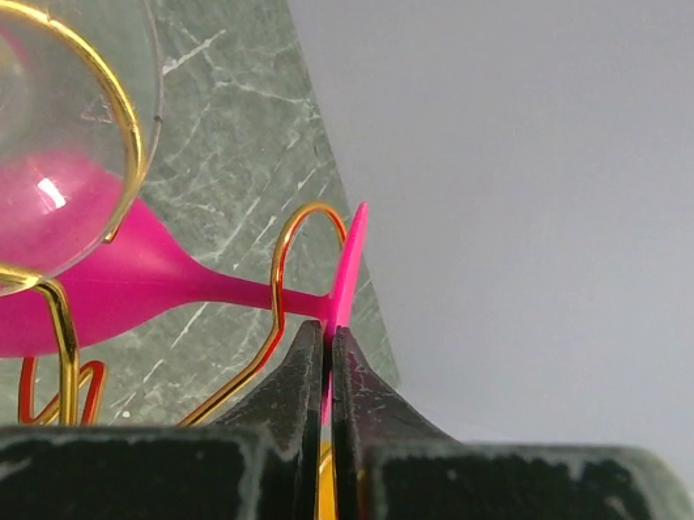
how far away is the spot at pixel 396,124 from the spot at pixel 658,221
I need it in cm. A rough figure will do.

33 cm

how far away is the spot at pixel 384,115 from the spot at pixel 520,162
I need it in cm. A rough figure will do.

18 cm

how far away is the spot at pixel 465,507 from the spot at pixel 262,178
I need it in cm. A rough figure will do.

61 cm

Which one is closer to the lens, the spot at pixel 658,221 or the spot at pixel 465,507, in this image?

the spot at pixel 465,507

